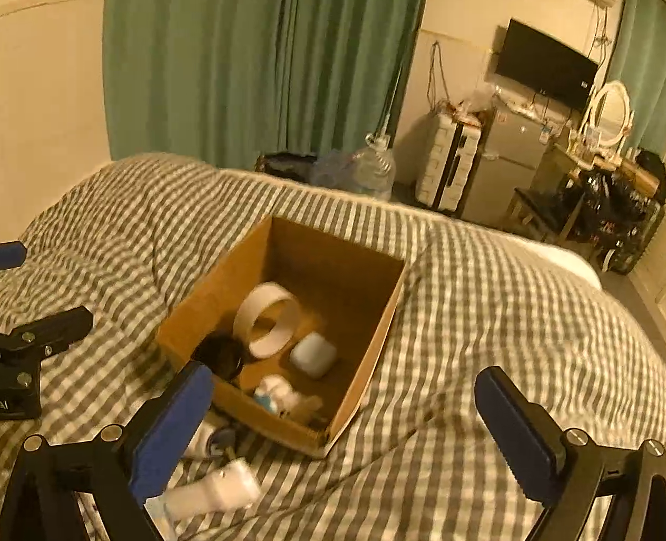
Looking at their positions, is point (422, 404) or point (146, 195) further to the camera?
point (146, 195)

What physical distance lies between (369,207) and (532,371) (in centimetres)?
41.1

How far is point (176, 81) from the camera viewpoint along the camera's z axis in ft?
3.503

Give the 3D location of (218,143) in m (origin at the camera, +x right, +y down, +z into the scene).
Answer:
(-0.628, -0.693, 1.612)

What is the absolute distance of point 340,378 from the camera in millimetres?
367

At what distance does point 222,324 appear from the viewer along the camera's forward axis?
0.376 m

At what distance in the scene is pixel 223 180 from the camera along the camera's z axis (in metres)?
0.649

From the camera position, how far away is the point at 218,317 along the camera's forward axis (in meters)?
0.366

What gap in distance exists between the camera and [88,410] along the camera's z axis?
0.762 ft

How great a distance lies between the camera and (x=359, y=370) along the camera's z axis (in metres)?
0.265

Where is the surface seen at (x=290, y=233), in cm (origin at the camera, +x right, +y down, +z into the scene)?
(-5.5, -4.8, 41.6)

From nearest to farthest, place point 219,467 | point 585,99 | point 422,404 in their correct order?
point 219,467
point 422,404
point 585,99

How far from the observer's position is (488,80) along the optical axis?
1.729m

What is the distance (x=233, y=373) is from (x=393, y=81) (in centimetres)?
221.1

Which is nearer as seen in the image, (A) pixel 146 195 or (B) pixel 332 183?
(A) pixel 146 195

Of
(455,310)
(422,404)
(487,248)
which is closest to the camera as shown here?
(422,404)

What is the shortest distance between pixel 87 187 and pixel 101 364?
449 mm

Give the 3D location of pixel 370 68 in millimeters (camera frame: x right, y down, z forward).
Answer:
(246, -1386, 1910)

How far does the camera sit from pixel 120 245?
43.0cm

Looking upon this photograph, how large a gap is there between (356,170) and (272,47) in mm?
1103

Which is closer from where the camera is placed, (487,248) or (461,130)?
(487,248)

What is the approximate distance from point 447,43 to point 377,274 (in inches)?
81.80

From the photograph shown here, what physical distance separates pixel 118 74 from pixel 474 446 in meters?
1.246
